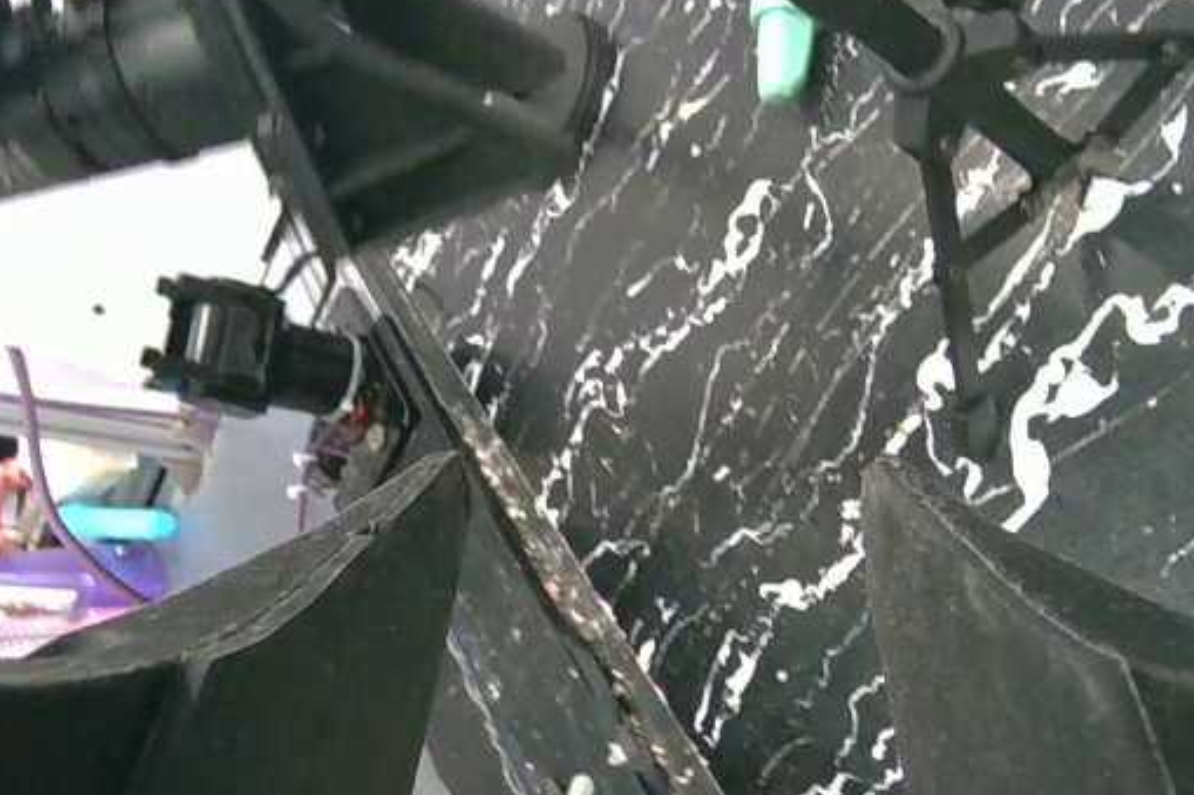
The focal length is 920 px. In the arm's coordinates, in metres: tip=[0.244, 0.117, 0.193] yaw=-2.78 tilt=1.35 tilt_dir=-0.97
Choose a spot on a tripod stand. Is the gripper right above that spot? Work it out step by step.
Tripod stand: at (953, 57)
Going straight down, the gripper lands at: (1116, 586)
Offset right in the picture ≈ 0.022 m (measured parallel to the ground, though from here the point appears left of the landing spot)
Offset up in the picture ≈ 0.117 m
Picture right, in the arm's axes = (cos(yaw), sin(yaw)) = (cos(-2.78), sin(-2.78)) = (-0.935, -0.354)
Picture up, in the arm's axes = (-sin(yaw), cos(yaw)) = (0.354, -0.935)
Move = offset right * picture right + offset up * picture up = 0.022 * (-0.935, -0.354) + 0.117 * (0.354, -0.935) = (0.021, -0.117) m
Goal = tip + move = (0.244, 0.117) + (0.021, -0.117) = (0.265, 0.000) m
Distance to move = sqrt(0.021^2 + (-0.117)^2) = 0.119 m
Lined up (within 0.02 m)? 0.119 >= 0.02, so no
